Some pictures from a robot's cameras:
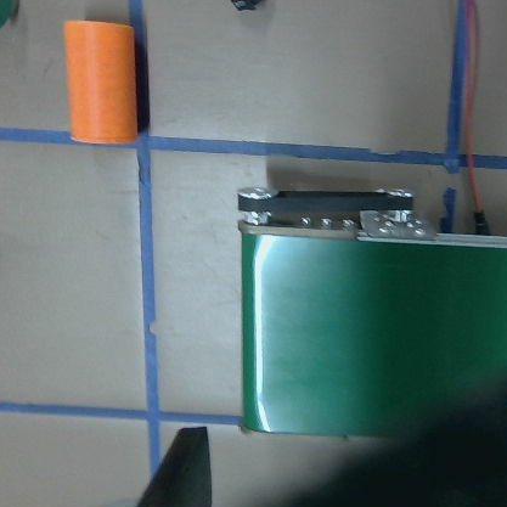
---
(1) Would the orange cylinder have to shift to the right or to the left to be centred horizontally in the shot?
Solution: right
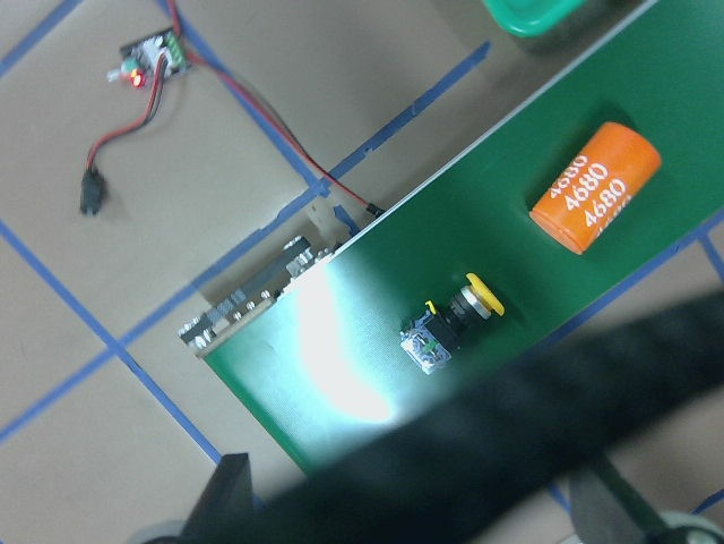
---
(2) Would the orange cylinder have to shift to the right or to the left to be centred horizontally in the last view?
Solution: left
